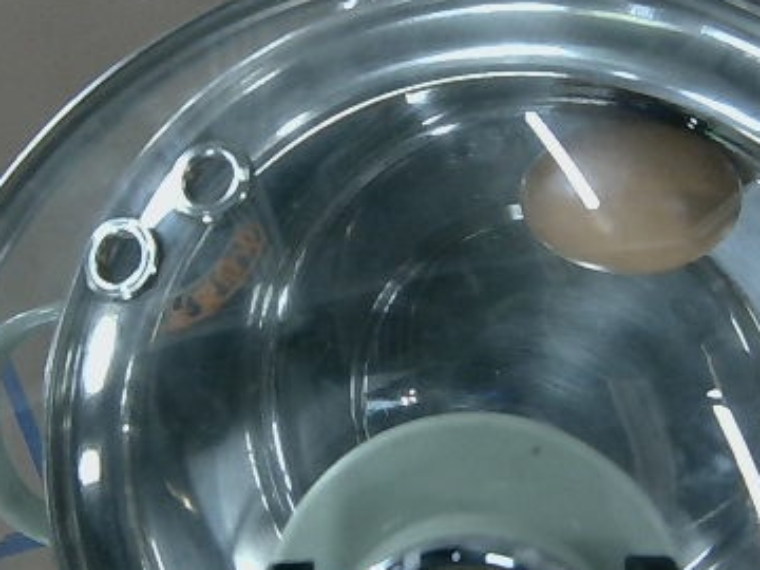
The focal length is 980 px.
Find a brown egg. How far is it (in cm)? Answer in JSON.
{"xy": [632, 195], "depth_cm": 21.5}
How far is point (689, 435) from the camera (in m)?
0.247
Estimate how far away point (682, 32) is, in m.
0.187
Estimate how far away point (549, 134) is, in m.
0.218
